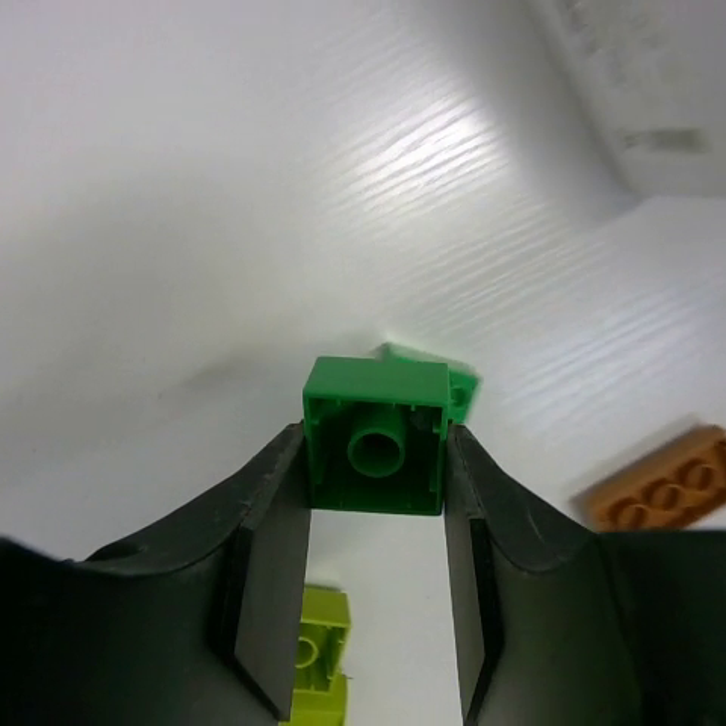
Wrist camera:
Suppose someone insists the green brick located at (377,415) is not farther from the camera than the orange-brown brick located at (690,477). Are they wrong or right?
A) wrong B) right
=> B)
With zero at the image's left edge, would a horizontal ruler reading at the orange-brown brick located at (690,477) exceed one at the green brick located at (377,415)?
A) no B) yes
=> B)
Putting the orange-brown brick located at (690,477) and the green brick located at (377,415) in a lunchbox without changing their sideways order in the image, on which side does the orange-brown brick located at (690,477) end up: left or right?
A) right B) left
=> A)
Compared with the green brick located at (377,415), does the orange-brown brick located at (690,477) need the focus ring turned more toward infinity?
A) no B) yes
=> B)
